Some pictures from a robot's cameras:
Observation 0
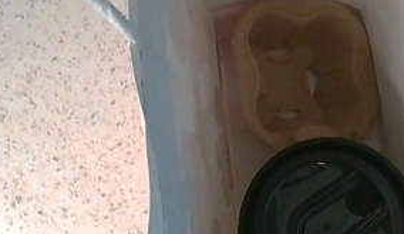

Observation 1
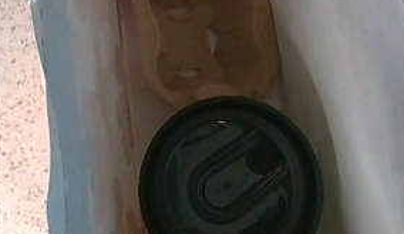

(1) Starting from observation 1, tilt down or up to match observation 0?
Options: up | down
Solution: up
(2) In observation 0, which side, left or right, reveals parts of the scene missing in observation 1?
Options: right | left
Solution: left
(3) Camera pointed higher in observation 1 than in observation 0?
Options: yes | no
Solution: no
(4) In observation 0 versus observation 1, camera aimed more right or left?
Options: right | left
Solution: left
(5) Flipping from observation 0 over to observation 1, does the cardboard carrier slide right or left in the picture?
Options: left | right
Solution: left
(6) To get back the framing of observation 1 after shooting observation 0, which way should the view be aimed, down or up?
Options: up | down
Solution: down
